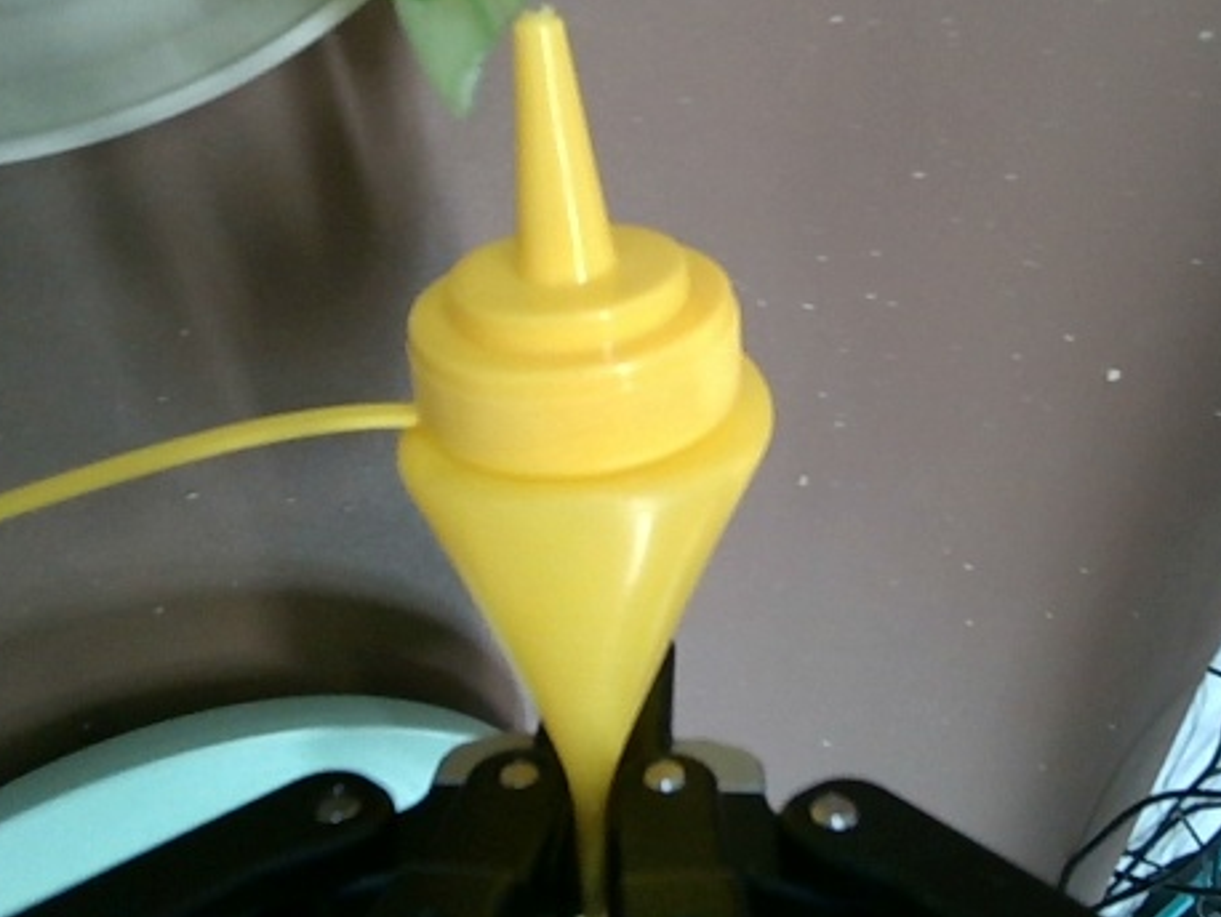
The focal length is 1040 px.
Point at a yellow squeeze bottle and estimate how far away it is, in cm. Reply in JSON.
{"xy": [587, 441], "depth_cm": 11.6}
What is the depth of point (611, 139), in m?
0.218
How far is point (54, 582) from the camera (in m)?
0.209
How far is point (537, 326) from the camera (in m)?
0.116
